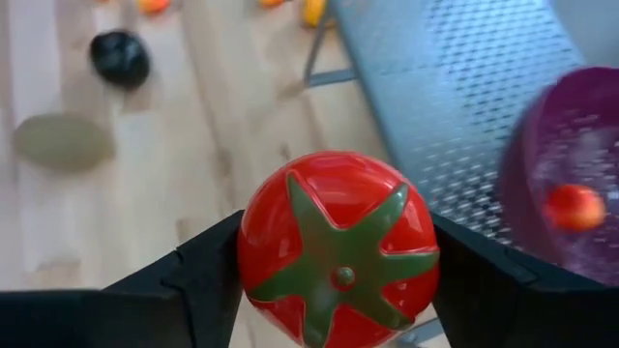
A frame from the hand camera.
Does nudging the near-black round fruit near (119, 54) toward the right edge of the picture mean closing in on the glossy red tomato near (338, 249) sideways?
yes
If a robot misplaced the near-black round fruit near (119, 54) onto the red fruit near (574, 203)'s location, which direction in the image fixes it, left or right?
left
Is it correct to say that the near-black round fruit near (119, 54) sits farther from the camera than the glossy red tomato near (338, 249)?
yes
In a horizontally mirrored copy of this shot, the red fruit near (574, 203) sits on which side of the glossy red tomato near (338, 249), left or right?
left
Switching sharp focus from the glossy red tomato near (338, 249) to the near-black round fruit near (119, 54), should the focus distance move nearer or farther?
farther
